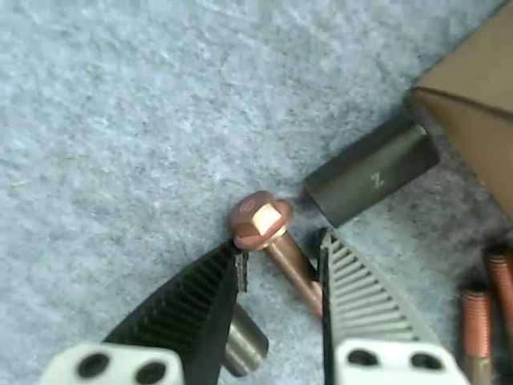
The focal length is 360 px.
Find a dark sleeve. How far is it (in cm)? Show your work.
Pixel: (371, 172)
Edges: (317, 205), (427, 131)
Span in the image = sqrt((427 - 317)**2 + (205 - 131)**2) = 133 px
Physical span ~ 3.5 cm
Distance = focal length * physical span / span in the image = 360 * 3.5 / 133 = 9.5 cm
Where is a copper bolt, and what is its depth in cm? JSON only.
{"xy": [263, 220], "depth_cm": 10.4}
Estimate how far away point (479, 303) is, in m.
0.125
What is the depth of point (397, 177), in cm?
9.9
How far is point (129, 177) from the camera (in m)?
0.111
